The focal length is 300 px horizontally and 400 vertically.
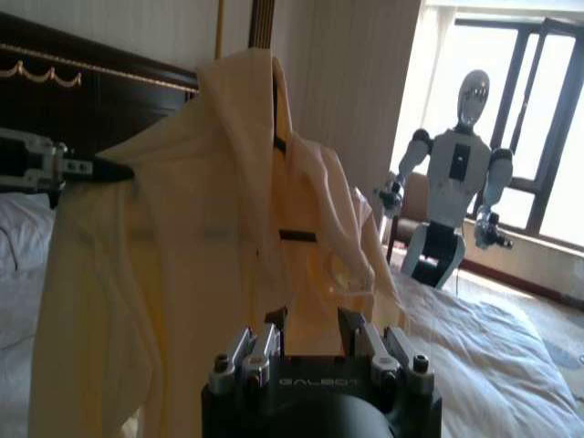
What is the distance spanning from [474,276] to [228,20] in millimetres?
3570

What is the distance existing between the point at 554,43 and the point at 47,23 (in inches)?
182.52

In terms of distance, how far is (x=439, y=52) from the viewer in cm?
374.1

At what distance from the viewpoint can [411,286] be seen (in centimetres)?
143.8

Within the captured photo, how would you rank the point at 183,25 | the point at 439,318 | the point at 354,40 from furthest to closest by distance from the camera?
the point at 354,40
the point at 183,25
the point at 439,318

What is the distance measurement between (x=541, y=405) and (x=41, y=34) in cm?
205.9

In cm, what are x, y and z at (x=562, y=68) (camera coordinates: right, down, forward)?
(307.8, -134.7, 337.2)

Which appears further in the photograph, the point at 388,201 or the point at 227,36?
the point at 227,36

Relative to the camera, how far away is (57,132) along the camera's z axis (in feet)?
4.418

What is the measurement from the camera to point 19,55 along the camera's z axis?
3.887ft

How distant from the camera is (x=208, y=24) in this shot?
205.7cm

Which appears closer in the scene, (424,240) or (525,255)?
(424,240)

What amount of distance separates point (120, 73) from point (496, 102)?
13.490 feet

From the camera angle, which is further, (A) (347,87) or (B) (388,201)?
(A) (347,87)

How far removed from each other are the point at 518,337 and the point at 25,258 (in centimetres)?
177.1

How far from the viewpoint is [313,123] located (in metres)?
3.581

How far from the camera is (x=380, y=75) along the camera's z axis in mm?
3219

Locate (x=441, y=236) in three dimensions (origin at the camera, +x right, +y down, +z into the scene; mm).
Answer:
(827, 47, 1659)

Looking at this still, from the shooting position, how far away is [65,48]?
1308 millimetres

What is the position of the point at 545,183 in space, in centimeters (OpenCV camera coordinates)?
(306.9, -38.3, 358.6)

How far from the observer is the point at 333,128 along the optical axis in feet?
11.469

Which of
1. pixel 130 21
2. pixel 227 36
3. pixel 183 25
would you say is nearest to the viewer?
pixel 130 21

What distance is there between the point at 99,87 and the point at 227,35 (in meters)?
1.071
